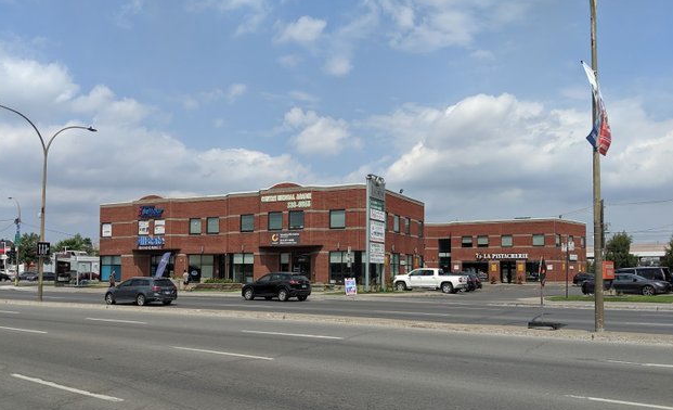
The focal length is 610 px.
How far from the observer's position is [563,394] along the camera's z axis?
8383 mm

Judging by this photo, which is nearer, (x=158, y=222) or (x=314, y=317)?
(x=314, y=317)

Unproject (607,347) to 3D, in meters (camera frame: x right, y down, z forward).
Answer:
(5.80, 3.05, 13.09)

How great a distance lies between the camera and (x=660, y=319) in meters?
21.9

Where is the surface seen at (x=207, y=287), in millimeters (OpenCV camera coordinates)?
(-10783, 6935, 51184)

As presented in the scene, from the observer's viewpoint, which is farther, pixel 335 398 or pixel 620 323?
pixel 620 323

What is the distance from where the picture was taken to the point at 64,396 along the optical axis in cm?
840

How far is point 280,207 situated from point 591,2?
4146 centimetres

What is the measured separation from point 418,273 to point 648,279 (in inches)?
627

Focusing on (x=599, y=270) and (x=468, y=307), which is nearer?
(x=599, y=270)

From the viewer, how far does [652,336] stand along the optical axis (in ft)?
47.0

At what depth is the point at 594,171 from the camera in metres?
16.0

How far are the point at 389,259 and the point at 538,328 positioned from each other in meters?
38.2

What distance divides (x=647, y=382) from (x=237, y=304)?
2323 cm

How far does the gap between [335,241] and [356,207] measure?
3.48 m

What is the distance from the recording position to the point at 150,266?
64755 mm

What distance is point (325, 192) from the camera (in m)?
53.7

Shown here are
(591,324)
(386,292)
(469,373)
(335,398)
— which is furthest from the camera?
(386,292)

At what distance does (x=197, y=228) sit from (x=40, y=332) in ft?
148

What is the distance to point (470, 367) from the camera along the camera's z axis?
10.6 meters

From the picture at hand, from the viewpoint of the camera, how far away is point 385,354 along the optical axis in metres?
12.2

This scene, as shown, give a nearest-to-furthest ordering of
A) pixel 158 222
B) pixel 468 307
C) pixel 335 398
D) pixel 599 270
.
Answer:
pixel 335 398, pixel 599 270, pixel 468 307, pixel 158 222

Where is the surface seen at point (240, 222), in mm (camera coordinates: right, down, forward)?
(-9207, 1711, 58442)
